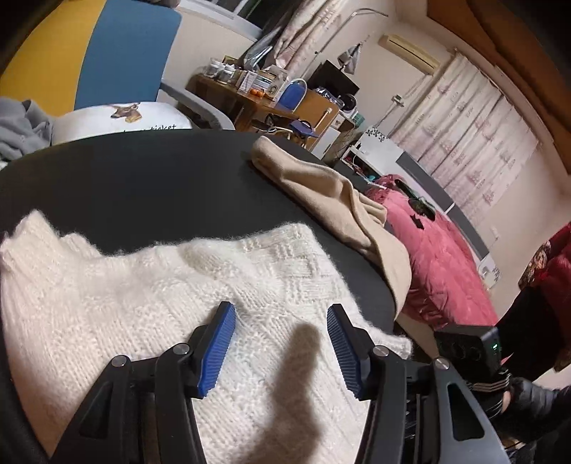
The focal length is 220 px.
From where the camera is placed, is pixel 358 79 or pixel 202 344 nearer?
pixel 202 344

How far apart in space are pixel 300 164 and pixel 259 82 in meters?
1.014

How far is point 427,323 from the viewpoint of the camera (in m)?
0.913

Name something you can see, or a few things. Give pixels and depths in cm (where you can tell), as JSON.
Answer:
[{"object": "beige garment", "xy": [331, 203], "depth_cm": 40.0}, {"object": "pink bed", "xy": [439, 257], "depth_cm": 93.7}, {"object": "white cushion", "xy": [121, 118], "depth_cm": 41.4}, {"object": "grey garment", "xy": [18, 129]}, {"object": "round black leather table", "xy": [150, 186], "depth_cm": 23.8}, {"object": "cream knitted sweater", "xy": [150, 299]}]

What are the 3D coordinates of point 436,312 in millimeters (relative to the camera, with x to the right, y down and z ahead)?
(756, 305, 846)

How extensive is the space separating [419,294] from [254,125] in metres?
1.205

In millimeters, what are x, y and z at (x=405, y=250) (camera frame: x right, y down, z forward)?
(293, 3, 459)

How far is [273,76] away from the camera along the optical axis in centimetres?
104.7

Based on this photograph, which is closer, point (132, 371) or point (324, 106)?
point (132, 371)

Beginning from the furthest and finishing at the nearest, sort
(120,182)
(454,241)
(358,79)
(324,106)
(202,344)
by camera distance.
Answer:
(358,79), (324,106), (454,241), (120,182), (202,344)

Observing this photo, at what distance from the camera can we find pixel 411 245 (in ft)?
2.857

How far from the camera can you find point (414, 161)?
7.071ft

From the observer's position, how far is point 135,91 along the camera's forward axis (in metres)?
0.535

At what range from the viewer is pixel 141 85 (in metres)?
0.539

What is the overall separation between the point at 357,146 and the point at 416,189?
2.951 feet

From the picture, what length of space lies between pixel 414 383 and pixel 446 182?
2942 millimetres

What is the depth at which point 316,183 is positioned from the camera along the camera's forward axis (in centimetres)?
40.1

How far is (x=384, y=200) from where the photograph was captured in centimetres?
109.0
